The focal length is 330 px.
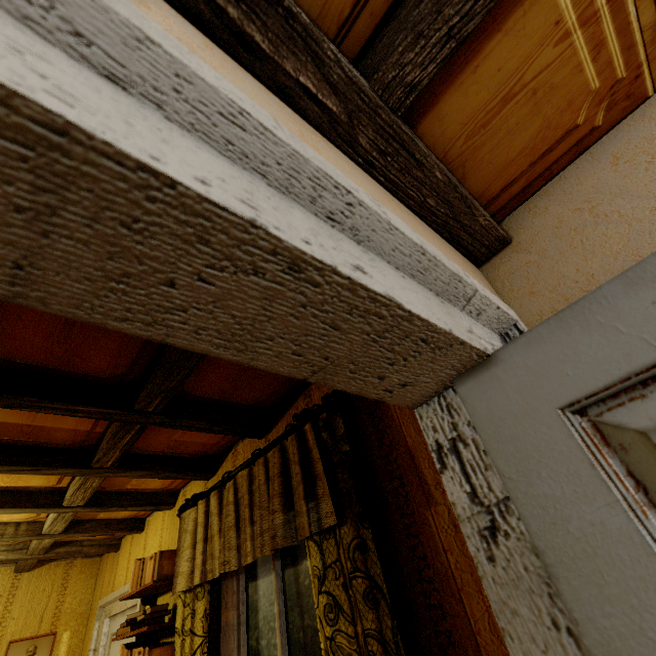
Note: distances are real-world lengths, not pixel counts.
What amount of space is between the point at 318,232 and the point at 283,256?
87 millimetres

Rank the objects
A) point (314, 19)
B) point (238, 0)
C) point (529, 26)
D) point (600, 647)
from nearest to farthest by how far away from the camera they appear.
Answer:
point (600, 647) < point (238, 0) < point (314, 19) < point (529, 26)

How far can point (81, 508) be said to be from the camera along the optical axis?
2.73 metres

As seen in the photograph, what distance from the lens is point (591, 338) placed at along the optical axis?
20.9 inches

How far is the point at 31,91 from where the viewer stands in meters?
0.24

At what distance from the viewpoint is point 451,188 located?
1124mm

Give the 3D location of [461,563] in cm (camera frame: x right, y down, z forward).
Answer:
(47, 82, 114)

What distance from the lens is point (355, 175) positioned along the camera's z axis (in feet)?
2.89

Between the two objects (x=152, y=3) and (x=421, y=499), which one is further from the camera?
(x=421, y=499)

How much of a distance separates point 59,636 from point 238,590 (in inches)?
147

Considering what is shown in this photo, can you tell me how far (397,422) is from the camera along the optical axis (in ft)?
5.01

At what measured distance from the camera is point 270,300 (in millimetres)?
423

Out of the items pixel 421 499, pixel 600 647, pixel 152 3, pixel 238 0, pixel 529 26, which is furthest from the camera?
pixel 421 499

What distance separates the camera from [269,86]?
33.4 inches

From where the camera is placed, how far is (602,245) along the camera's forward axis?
1118 mm

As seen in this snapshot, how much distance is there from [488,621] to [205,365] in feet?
5.18

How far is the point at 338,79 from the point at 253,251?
72 cm

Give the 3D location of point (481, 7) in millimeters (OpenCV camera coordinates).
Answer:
(366, -765, 783)

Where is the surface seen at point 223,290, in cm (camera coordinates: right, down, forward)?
(-13, -5, 40)

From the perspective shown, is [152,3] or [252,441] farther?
[252,441]

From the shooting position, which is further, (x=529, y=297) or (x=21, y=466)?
(x=21, y=466)

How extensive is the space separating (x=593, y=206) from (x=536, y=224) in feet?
0.60

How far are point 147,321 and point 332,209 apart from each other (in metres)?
0.29
